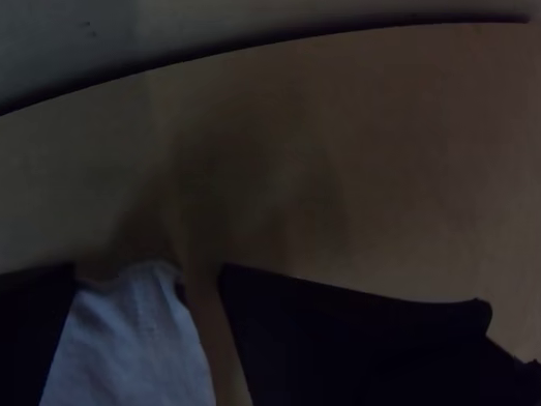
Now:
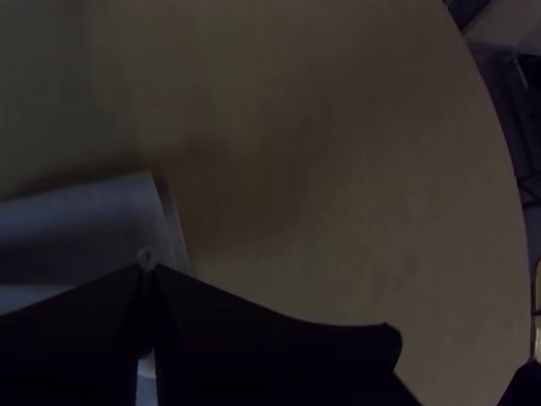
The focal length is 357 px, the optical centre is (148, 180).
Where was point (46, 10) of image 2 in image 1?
[49, 183]
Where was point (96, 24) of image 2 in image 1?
[146, 225]
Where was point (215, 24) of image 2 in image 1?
[360, 218]
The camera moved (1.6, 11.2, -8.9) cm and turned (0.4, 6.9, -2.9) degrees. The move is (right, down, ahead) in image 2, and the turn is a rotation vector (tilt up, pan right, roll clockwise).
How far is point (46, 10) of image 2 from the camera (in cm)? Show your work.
In image 1: (49, 183)
Lens distortion: too large to triangulate
Depth ≈ 21.0 cm
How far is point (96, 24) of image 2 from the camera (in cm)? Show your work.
In image 1: (146, 225)
Lens distortion: too large to triangulate
Depth ≈ 20.5 cm
